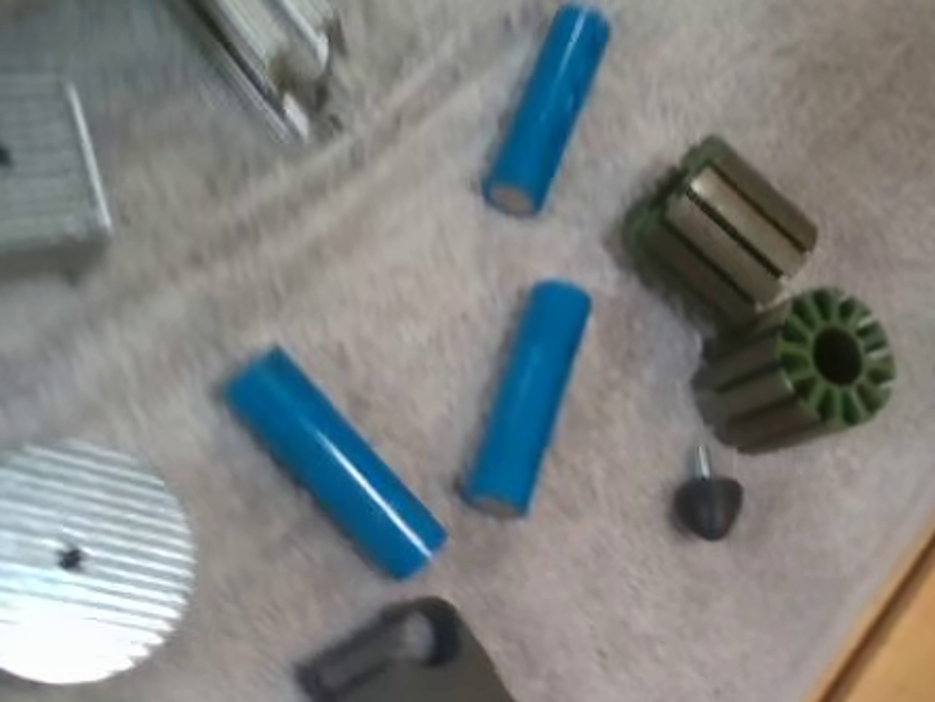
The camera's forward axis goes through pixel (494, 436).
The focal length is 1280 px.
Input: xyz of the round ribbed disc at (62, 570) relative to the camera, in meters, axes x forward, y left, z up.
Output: (0.259, 0.087, -0.027)
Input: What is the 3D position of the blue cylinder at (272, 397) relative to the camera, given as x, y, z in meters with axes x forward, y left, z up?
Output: (0.302, 0.052, 0.009)
